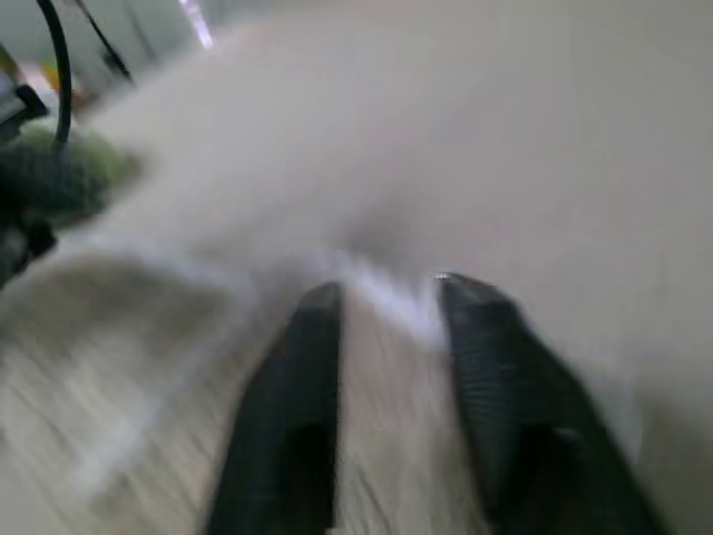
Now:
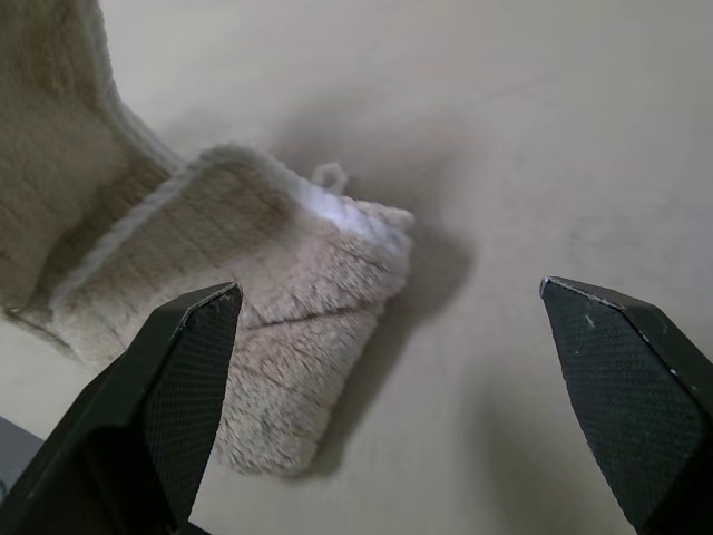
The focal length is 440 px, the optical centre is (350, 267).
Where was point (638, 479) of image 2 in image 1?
on the gripper
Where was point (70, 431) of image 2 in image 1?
on the gripper
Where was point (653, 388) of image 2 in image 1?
on the gripper
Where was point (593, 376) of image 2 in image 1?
on the gripper
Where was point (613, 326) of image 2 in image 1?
on the gripper
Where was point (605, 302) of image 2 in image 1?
on the gripper
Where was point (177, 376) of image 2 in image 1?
on the gripper
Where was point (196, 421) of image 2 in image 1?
on the gripper
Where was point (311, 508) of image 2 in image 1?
out of view
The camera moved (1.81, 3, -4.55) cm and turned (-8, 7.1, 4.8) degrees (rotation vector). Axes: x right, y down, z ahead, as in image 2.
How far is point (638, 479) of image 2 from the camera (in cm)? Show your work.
Match in image 1: it moves with the camera, so can't triangulate
Estimated depth ~ 6.8 cm
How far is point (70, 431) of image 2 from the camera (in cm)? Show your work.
Match in image 1: it moves with the camera, so can't triangulate
Estimated depth ~ 5.5 cm
